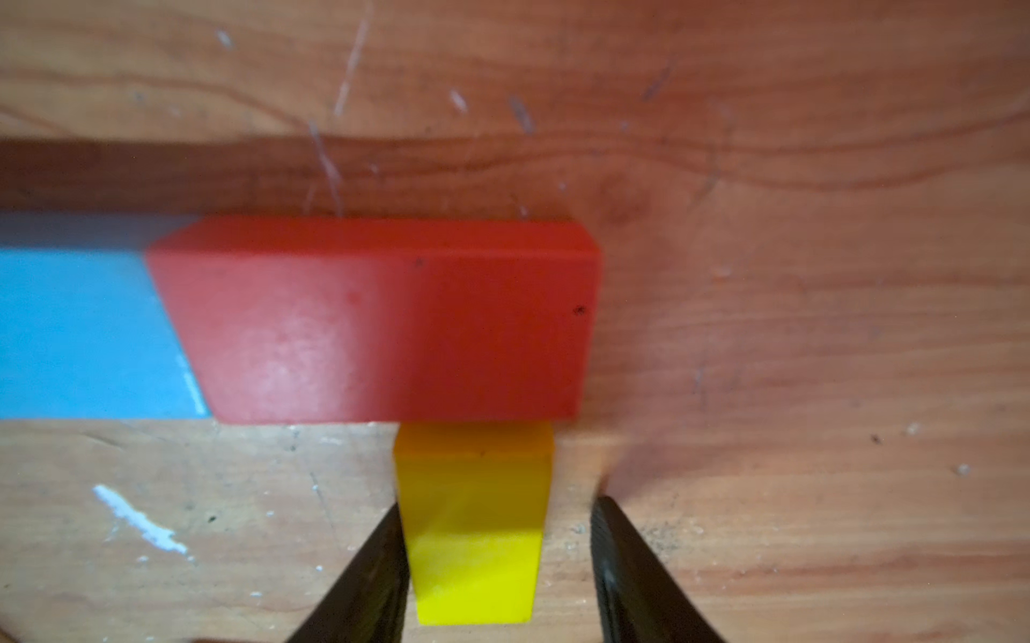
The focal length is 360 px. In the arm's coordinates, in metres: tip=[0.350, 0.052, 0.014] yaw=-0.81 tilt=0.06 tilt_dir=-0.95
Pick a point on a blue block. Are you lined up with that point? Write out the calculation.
Blue block: pixel (83, 335)
Going straight down, the gripper lands at: (507, 520)
Offset right in the image ≈ -0.062 m
Offset up in the image ≈ 0.062 m
Image right, in the arm's axes = (cos(yaw), sin(yaw)) = (cos(-0.81), sin(-0.81)) = (0.689, -0.724)
Image up, in the arm's axes = (-sin(yaw), cos(yaw)) = (0.724, 0.689)
Move = offset right * image right + offset up * image up = -0.062 * (0.689, -0.724) + 0.062 * (0.724, 0.689) = (0.002, 0.088) m
Target = tip + move = (0.350, 0.052) + (0.002, 0.088) = (0.352, 0.140) m
Length of the move = sqrt(0.002^2 + 0.088^2) = 0.088 m
Lined up (within 0.02 m)? 0.088 >= 0.02, so no
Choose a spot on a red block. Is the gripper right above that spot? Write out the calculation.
Red block: pixel (390, 322)
Going straight down, the gripper lands at: (507, 520)
Offset right in the image ≈ -0.019 m
Offset up in the image ≈ 0.063 m
Image right, in the arm's axes = (cos(yaw), sin(yaw)) = (cos(-0.81), sin(-0.81)) = (0.689, -0.724)
Image up, in the arm's axes = (-sin(yaw), cos(yaw)) = (0.724, 0.689)
Move = offset right * image right + offset up * image up = -0.019 * (0.689, -0.724) + 0.063 * (0.724, 0.689) = (0.033, 0.057) m
Target = tip + move = (0.350, 0.052) + (0.033, 0.057) = (0.383, 0.109) m
Length of the move = sqrt(0.033^2 + 0.057^2) = 0.066 m
Lined up (within 0.02 m)? 0.066 >= 0.02, so no
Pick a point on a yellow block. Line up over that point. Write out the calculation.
Yellow block: pixel (475, 534)
Going straight down, the gripper lands at: (507, 520)
Offset right in the image ≈ -0.007 m
Offset up in the image ≈ 0.015 m (measured in the arm's xy plane; from this camera angle, the point appears below the landing spot)
Image right, in the arm's axes = (cos(yaw), sin(yaw)) = (cos(-0.81), sin(-0.81)) = (0.689, -0.724)
Image up, in the arm's axes = (-sin(yaw), cos(yaw)) = (0.724, 0.689)
Move = offset right * image right + offset up * image up = -0.007 * (0.689, -0.724) + 0.015 * (0.724, 0.689) = (0.006, 0.015) m
Target = tip + move = (0.350, 0.052) + (0.006, 0.015) = (0.356, 0.067) m
Length of the move = sqrt(0.006^2 + 0.015^2) = 0.016 m
Lined up already (within 0.02 m)? 0.016 < 0.02, so yes
